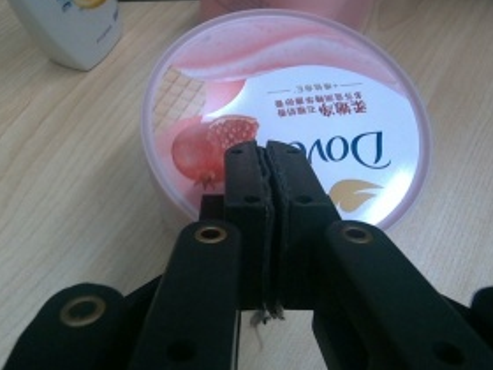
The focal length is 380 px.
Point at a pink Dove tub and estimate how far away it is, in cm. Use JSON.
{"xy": [270, 74], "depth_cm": 13.3}
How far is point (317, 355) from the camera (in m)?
0.16
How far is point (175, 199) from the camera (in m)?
0.11
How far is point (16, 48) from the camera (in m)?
0.22
